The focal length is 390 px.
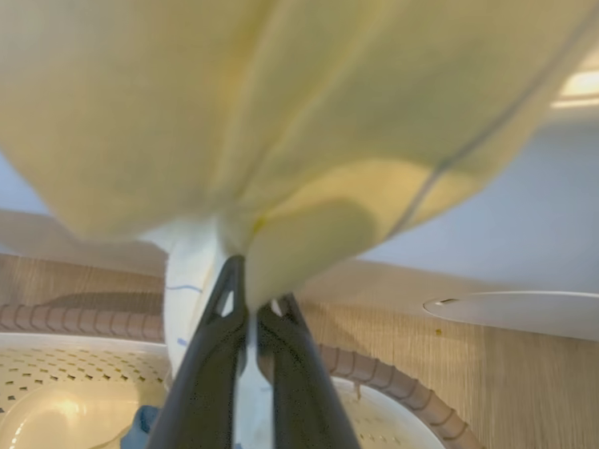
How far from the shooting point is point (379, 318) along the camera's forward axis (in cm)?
32.8

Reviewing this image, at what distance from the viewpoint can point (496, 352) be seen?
0.342 meters

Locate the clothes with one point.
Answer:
(254, 90)

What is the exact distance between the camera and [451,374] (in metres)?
0.329

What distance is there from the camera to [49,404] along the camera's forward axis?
0.816 feet

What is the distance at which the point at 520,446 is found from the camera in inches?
12.66

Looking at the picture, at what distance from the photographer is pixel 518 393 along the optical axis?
0.335m

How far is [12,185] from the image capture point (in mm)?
122
